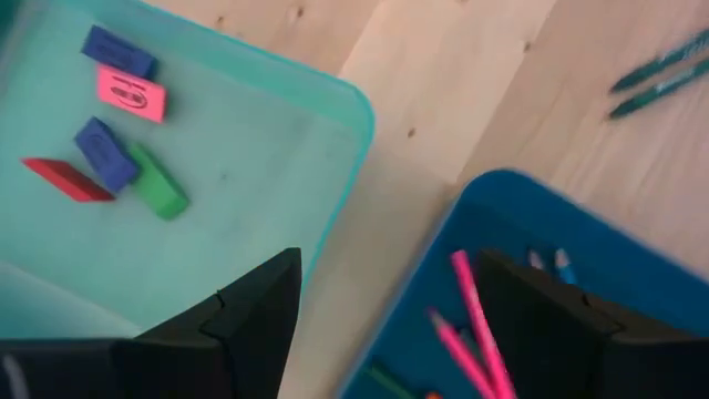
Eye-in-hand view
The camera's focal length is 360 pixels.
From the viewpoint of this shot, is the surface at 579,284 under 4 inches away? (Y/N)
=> N
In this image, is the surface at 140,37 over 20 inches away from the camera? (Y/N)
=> N
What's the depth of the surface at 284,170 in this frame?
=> 8.7 inches
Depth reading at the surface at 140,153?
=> 8.6 inches
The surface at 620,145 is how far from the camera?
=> 8.2 inches
